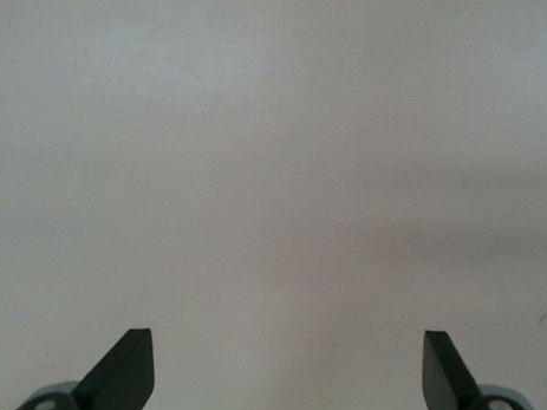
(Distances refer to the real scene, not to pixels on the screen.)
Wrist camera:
**Between point (21,84) and point (1,200), what's the distance? Round it.**
about 17 centimetres

**What depth would a depth sensor at the camera report for point (536,41)? Round it.**
about 54 centimetres

**How distant is point (536,41) from point (429,256)? Round it.**
about 31 centimetres

